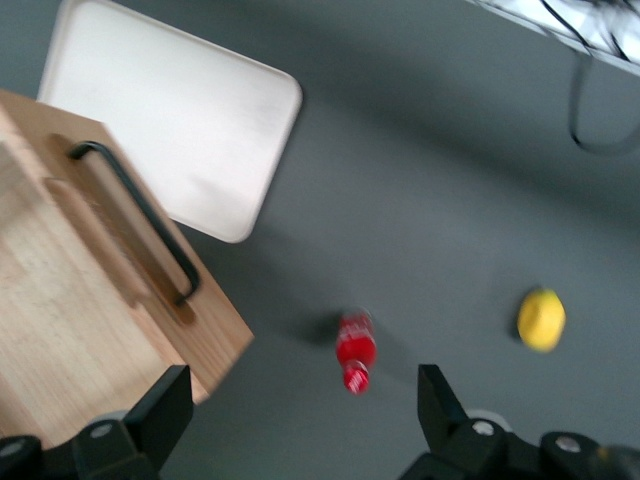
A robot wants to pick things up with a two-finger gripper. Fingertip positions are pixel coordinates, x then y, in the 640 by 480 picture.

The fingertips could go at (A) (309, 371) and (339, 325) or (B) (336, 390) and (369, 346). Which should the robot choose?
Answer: B

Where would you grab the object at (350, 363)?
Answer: [[329, 380], [379, 354]]

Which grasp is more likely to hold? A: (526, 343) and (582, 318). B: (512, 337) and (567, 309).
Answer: B

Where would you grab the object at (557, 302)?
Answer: [[511, 328], [566, 309]]

